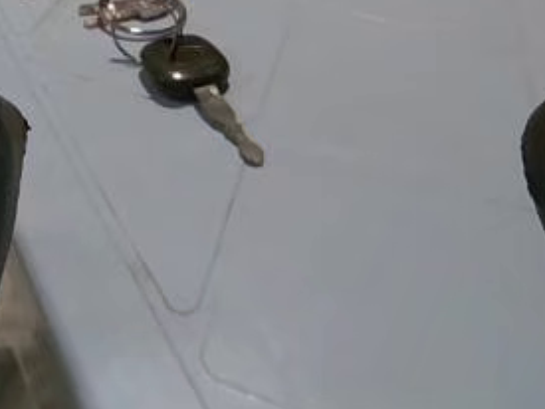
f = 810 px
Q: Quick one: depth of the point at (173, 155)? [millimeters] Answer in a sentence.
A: The distance from the camera to the point at (173, 155) is 290 millimeters.
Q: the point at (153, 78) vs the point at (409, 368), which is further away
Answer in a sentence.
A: Of the point at (153, 78) and the point at (409, 368), the camera is farther from the point at (153, 78).
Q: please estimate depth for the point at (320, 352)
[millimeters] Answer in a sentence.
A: The range from the camera to the point at (320, 352) is 234 millimeters.
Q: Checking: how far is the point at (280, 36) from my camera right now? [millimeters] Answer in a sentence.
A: The estimated depth of the point at (280, 36) from the camera is 357 millimeters.
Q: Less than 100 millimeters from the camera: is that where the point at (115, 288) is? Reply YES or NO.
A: NO
